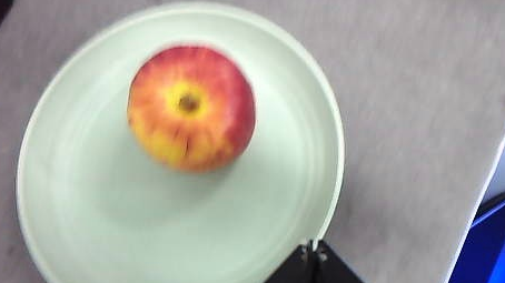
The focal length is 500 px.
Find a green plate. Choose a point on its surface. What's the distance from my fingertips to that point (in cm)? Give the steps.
Where the fingertips would meet: pixel (312, 257), depth ≈ 13.3 cm
Green plate: pixel (155, 250), depth ≈ 31.6 cm
Forward = object depth - fingertip depth = 31.6 - 13.3 = 18.3 cm
Right of the fingertips ≈ -9.9 cm
Down from the fingertips ≈ 3.2 cm
Straight-line distance = √(forward² + right² + down²) = √(18.3² + (-9.9)² + 3.2²) = 21.1 cm
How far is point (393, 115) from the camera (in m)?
0.326
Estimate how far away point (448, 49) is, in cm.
33.3
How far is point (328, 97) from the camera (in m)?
0.310
